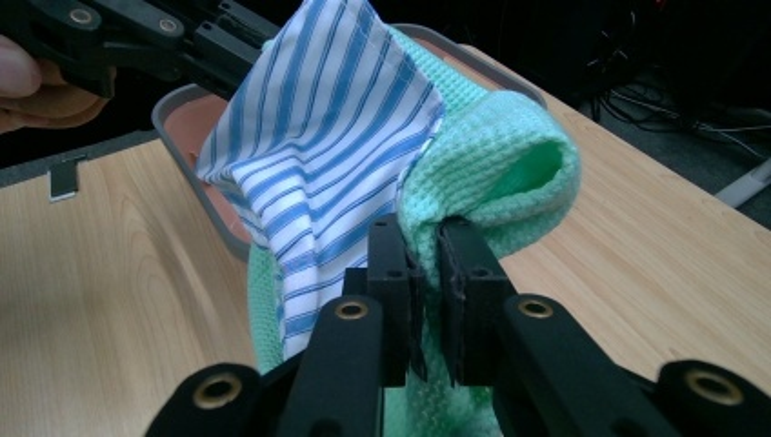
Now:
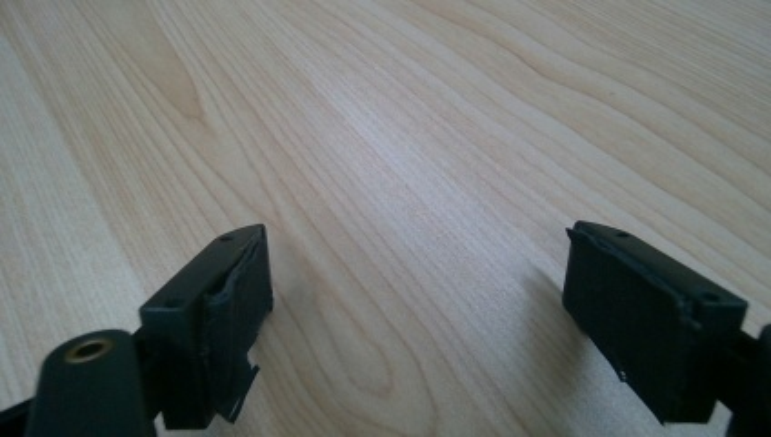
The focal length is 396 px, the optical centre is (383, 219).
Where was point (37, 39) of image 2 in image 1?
out of view
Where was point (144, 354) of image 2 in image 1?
on the gripper
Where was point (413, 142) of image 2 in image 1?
out of view
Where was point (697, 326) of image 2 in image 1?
on the gripper
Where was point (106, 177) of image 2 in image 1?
out of view
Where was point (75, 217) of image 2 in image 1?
out of view
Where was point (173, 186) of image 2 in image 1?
out of view
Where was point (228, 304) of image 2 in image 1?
on the gripper
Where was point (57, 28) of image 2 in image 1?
out of view
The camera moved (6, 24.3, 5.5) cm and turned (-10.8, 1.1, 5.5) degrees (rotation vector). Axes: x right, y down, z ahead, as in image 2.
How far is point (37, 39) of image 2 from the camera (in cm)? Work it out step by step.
Same point in image 1: out of view, so can't triangulate
Depth by eye ≈ 15.3 cm
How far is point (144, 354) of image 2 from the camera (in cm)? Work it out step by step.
Same point in image 1: it moves with the camera, so can't triangulate
Depth by eye ≈ 6.1 cm
